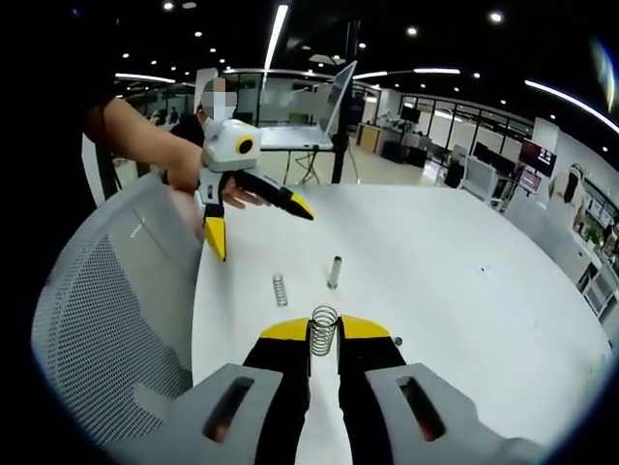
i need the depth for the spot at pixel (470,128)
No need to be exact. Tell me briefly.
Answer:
Estimated at 4.0m.
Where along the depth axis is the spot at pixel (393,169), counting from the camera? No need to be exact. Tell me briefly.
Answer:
Roughly 4.2m.
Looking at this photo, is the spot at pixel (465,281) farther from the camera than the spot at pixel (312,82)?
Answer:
Nope
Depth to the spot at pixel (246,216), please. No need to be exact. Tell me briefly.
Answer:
It's about 0.5m away.
